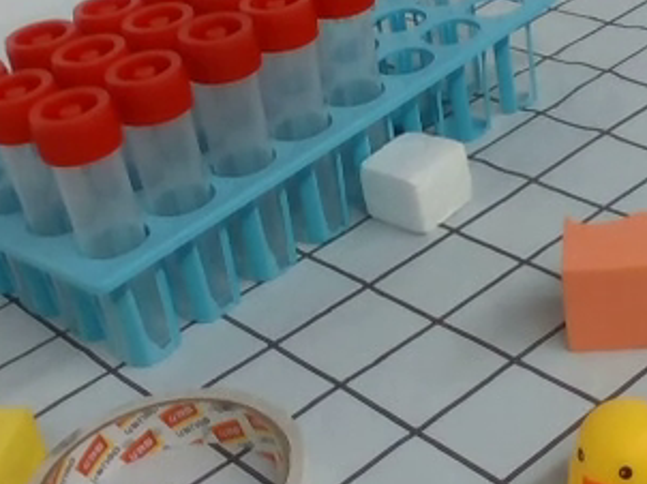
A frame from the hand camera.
Depth to the spot at 290,208, please. Measure in centimetres. Format: JSON
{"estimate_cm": 55.9}
Camera distance of the spot at 69,433 in centimetres? Format: JSON
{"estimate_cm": 48.7}
What's the distance to the yellow duck at 645,478 from the camera position in centimetres? Format: JSON
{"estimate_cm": 37.1}
If I'm looking through this camera, how far away is the spot at 371,442 in centimetres? Format: JSON
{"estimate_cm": 45.3}
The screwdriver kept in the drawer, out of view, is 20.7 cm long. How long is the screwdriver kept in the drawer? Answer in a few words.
20.7 cm
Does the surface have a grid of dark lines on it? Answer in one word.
Yes
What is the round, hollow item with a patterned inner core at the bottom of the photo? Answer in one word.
Tape
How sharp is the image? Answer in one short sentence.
The image is slightly soft and blurry.
